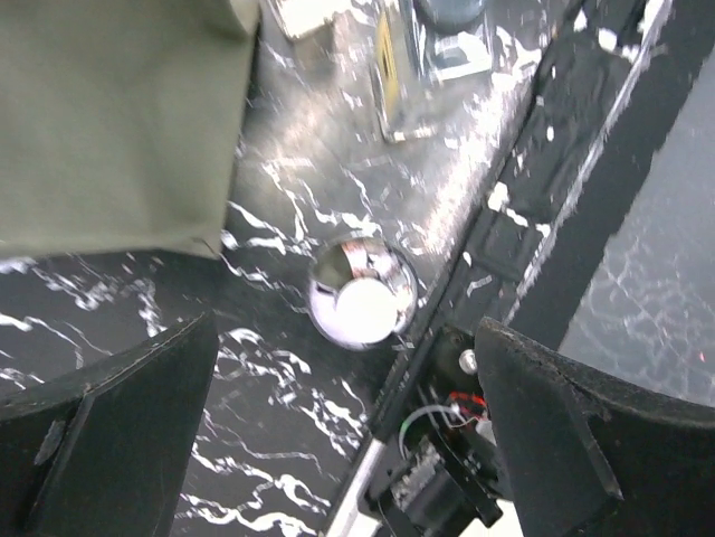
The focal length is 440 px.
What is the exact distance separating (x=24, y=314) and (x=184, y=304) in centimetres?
14.5

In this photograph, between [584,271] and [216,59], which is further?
[584,271]

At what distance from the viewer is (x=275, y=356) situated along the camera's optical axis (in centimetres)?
39.7

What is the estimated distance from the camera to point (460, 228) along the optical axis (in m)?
0.387

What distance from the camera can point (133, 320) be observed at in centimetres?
39.0

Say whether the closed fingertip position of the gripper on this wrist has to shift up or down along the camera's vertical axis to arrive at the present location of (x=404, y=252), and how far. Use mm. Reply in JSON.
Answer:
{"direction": "up", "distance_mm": 36}

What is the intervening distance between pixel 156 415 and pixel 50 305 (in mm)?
358

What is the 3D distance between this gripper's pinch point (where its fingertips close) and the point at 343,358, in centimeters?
25.6

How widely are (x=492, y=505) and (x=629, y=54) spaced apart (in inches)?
14.81

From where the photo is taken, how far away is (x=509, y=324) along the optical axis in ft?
1.304

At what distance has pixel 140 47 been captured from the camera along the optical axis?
0.844 ft

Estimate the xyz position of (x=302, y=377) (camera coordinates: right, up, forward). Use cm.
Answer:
(-4.3, -9.6, 40.0)

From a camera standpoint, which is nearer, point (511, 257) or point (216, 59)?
point (216, 59)

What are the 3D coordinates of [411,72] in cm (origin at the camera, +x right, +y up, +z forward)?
(3.1, 10.0, 22.0)

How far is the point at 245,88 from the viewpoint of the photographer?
0.361m

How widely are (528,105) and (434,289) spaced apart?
0.178 m

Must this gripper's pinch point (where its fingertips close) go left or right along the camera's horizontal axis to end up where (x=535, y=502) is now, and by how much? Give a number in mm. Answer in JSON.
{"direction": "right", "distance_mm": 44}

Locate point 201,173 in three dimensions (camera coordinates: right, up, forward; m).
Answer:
(-0.118, 0.078, 0.349)

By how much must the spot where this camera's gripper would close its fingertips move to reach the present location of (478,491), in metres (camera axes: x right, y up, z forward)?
(0.078, -0.111, 0.108)

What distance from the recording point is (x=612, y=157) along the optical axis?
38.0cm

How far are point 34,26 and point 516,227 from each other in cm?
35.4

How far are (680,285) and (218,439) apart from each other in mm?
449

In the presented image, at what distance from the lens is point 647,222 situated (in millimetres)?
388

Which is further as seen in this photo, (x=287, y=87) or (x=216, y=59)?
(x=287, y=87)

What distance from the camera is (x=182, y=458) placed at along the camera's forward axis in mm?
121
